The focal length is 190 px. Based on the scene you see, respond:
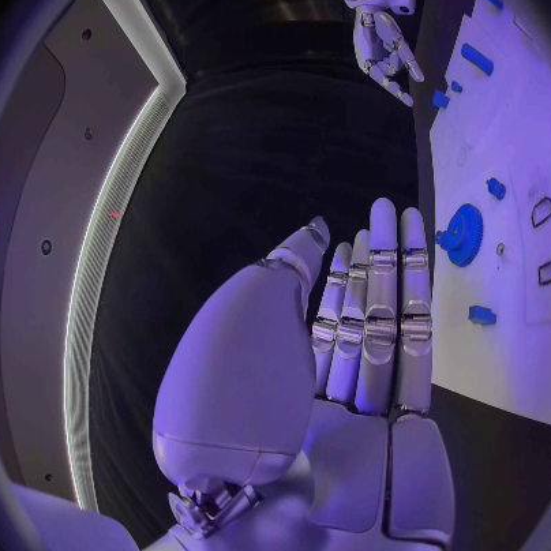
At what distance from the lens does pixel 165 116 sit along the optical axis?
3.885 ft

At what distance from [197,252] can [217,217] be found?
0.137 metres

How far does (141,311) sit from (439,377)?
1.015 meters

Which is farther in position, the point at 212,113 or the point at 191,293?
the point at 212,113

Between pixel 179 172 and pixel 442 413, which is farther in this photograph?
pixel 179 172

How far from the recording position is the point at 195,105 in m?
1.076

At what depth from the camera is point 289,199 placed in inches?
24.82

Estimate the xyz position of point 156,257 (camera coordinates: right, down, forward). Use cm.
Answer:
(-56.3, -7.6, 77.9)

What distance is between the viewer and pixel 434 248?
22.1 centimetres

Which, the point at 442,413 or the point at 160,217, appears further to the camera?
the point at 160,217

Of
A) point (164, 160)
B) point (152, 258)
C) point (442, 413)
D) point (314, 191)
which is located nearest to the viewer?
point (442, 413)

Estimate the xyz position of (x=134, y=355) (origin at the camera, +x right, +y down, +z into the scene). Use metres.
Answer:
(-0.675, 0.287, 0.704)

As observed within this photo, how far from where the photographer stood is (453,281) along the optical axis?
16.7cm

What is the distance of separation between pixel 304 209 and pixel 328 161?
0.608ft

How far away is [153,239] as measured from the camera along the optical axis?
818 millimetres

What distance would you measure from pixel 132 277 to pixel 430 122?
123.0 cm

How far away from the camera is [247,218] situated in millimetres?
662

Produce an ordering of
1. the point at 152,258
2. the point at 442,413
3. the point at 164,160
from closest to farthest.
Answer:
the point at 442,413 < the point at 152,258 < the point at 164,160

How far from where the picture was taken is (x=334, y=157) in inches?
24.40

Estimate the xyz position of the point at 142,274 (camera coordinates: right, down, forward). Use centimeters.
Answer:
(-65.6, -1.2, 78.8)

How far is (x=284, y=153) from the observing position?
689 mm

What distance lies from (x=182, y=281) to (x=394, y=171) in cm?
89.1

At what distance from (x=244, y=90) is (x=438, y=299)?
124.3cm
